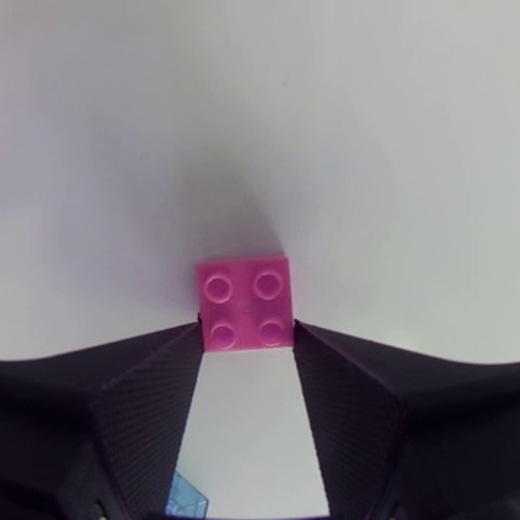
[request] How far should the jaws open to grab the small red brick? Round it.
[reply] Close to 3 centimetres.
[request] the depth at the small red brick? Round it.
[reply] Its depth is about 12 centimetres.
